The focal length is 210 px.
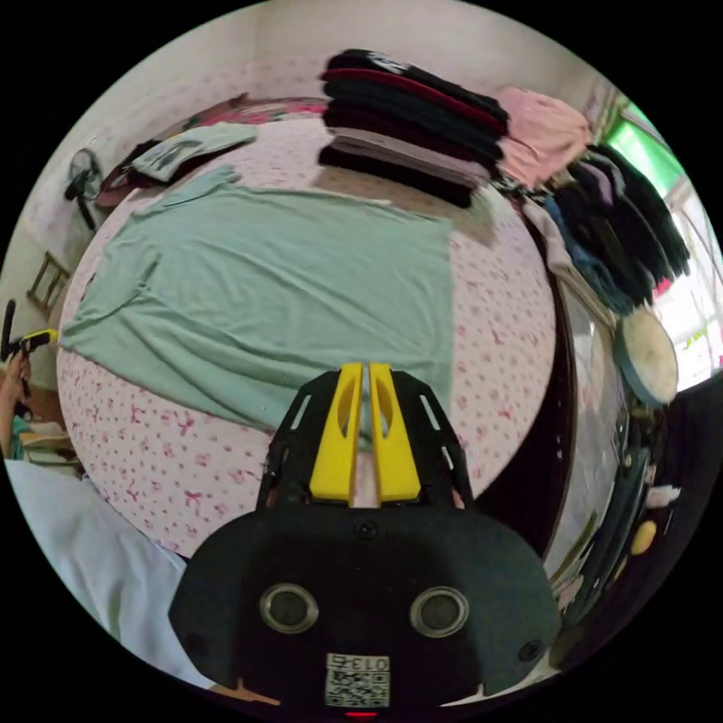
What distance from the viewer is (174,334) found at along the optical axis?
0.221m

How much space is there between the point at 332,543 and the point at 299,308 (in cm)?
25.7

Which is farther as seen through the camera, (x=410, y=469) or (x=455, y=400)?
(x=455, y=400)

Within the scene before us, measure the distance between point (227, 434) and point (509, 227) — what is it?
750 millimetres

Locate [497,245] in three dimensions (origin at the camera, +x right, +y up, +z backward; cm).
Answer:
(30.4, 26.8, -37.3)

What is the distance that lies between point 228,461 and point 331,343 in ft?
0.611

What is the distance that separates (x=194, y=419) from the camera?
202mm

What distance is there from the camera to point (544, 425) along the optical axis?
330mm

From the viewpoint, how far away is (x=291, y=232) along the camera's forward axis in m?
0.290

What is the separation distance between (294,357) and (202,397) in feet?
0.417

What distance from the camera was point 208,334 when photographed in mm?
231

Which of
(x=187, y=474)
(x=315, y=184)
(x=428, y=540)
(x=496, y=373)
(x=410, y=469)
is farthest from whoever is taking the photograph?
(x=315, y=184)

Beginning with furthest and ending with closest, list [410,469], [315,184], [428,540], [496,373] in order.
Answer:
[315,184] → [496,373] → [410,469] → [428,540]

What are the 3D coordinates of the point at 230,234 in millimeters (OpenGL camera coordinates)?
(-224, 221, -276)

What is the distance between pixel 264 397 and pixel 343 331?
12.2 cm

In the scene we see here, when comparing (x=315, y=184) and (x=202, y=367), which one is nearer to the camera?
(x=202, y=367)

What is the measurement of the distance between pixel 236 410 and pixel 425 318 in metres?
0.267

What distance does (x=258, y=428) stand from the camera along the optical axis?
0.214 meters

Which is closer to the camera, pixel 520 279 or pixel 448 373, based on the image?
pixel 448 373

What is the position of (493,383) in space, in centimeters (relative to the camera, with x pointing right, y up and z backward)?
(19.3, -2.7, -27.5)

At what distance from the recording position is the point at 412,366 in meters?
0.260

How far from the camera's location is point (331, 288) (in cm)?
27.1

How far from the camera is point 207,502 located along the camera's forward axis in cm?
17.9
